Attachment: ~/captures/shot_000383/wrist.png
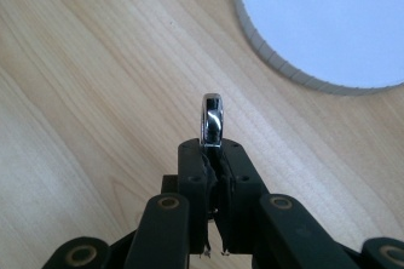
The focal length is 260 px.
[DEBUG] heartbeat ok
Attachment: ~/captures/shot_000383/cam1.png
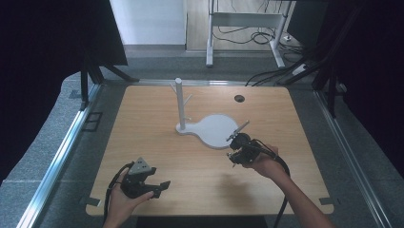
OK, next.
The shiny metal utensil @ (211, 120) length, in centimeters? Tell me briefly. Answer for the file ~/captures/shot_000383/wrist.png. Physically, the shiny metal utensil @ (211, 120) is about 2.0cm in length.
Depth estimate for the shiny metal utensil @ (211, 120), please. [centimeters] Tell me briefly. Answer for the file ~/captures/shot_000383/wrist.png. The shiny metal utensil @ (211, 120) is at a depth of 10.0cm.
